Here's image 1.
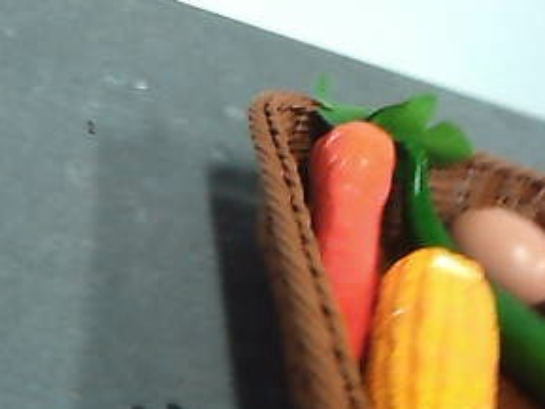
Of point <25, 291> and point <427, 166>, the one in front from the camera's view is point <25, 291>.
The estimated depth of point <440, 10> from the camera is 79 cm.
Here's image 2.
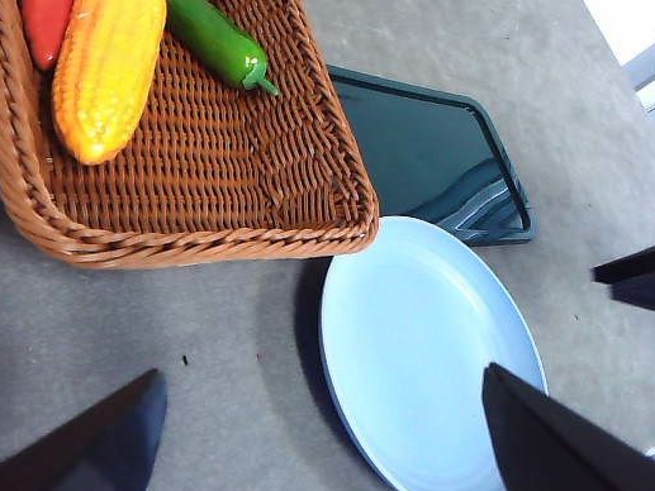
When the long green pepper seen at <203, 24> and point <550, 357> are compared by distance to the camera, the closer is the long green pepper seen at <203, 24>.
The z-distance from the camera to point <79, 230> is 22 cm.
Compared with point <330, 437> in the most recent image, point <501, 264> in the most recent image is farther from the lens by 19 cm.
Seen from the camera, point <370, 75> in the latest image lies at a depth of 52 cm.
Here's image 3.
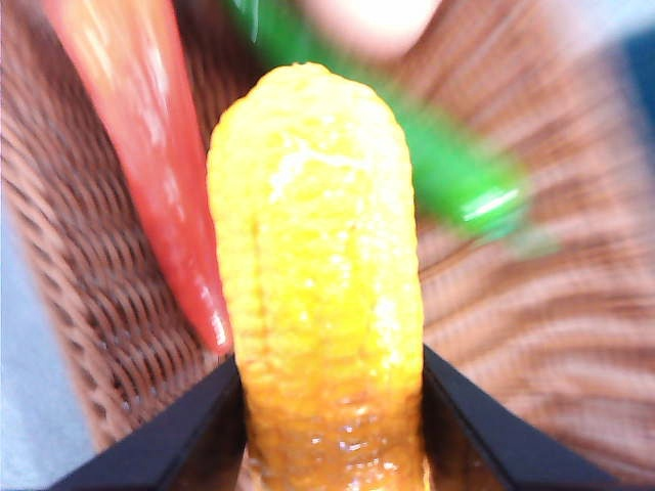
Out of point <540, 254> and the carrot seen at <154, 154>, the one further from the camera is point <540, 254>.
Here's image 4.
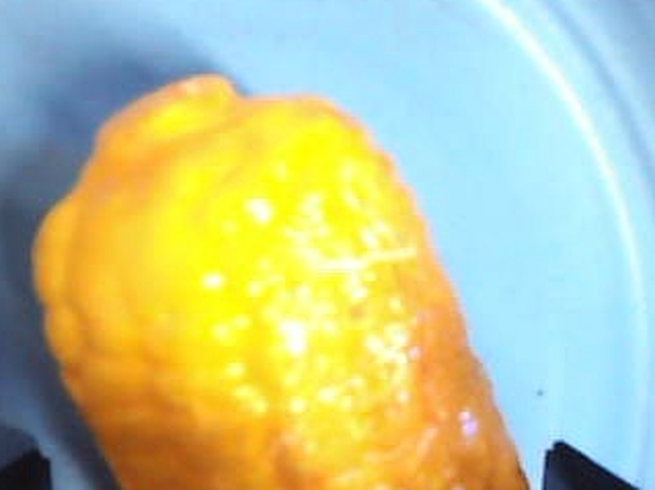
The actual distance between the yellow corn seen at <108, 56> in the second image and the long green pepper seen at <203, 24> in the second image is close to 10 cm.
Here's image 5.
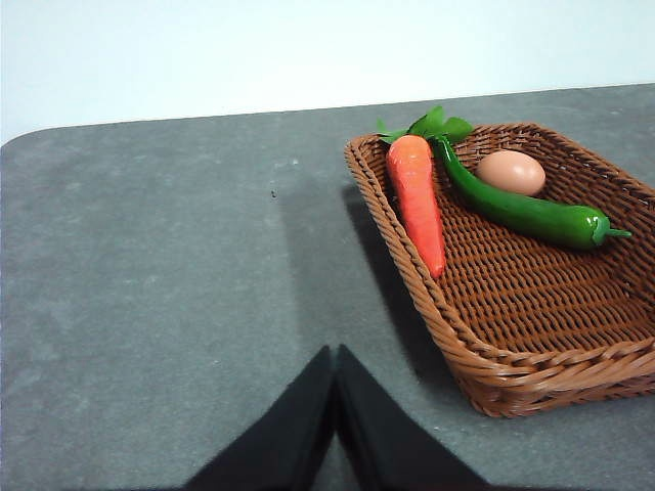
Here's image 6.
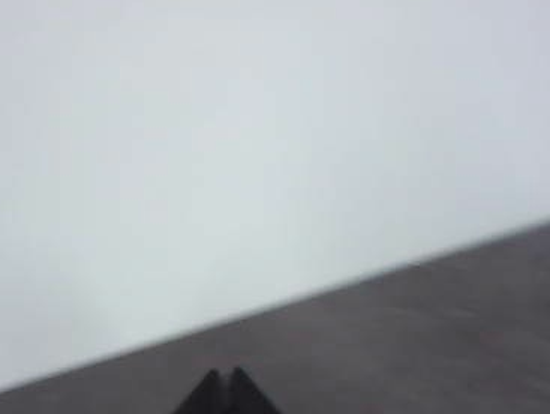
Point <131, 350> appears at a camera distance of 80 cm.
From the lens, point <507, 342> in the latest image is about 77 cm away.
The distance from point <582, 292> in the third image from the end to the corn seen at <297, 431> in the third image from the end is 10 cm.
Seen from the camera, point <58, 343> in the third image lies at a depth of 16 cm.
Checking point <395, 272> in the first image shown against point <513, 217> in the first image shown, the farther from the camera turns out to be point <513, 217> in the first image shown.
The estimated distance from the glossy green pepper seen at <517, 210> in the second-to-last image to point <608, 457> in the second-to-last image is 19 cm.
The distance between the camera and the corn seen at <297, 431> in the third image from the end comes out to 10 cm.
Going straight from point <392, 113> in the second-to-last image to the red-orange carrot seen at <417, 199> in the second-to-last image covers 38 cm.
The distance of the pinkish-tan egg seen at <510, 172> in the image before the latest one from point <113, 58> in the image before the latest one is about 56 cm.
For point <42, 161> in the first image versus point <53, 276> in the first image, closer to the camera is point <53, 276> in the first image.
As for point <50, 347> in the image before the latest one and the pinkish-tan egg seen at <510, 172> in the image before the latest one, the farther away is the pinkish-tan egg seen at <510, 172> in the image before the latest one.
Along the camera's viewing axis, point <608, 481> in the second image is 8 cm out.
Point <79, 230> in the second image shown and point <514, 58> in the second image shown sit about 67 cm from each other.
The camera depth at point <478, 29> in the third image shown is 19 cm.
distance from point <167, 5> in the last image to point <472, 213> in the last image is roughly 52 cm
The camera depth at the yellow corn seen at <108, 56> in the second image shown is 28 cm.
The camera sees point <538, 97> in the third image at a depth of 18 cm.
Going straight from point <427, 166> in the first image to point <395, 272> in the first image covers 11 cm.
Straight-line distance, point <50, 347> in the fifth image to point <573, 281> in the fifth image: 36 cm.
